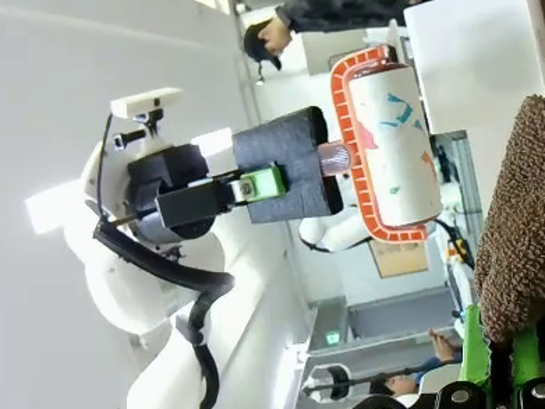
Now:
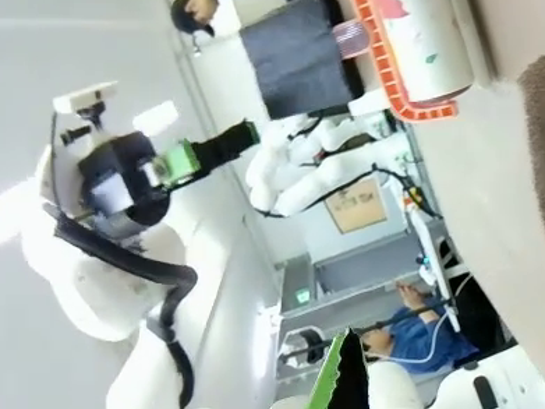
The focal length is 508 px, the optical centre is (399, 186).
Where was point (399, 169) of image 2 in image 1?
[448, 219]
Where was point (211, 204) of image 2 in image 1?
[255, 232]
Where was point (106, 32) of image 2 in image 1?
[175, 50]
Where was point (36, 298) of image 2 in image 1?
[71, 291]
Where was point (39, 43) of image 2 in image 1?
[109, 49]
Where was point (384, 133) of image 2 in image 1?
[436, 183]
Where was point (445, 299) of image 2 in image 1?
hidden
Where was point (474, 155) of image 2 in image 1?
hidden
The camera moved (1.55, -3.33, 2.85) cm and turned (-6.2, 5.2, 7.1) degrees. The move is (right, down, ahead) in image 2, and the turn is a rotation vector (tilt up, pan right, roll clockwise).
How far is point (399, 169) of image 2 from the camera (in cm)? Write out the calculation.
Match in image 1: (448, 219)
Lens distortion: small
Without the rotation = (448, 219) rotated by (6.2, -5.2, -7.1) degrees = (402, 161)
Disparity in y = 161 - 169 = -8 px, too small to triangulate
Depth ≈ 217.1 cm
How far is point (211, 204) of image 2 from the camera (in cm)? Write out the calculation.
Match in image 1: (255, 232)
Lens distortion: too large to triangulate
Depth ≈ 452.6 cm
